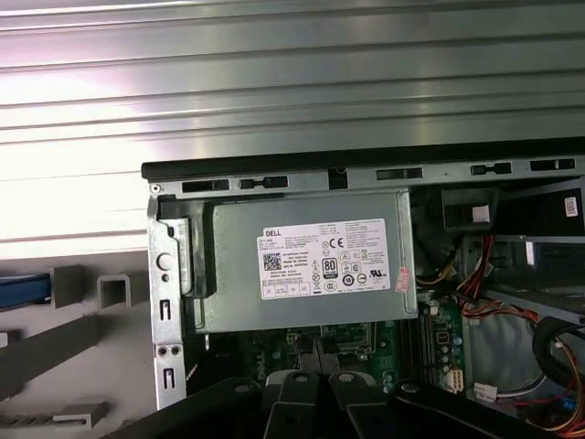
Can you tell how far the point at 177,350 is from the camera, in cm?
19.8 cm

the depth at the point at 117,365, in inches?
14.2 in

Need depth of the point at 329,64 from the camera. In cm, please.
37.7 cm

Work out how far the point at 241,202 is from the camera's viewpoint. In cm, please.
21.4 cm

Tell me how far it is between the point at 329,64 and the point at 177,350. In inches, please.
12.3 in

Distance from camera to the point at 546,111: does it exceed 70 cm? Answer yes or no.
no

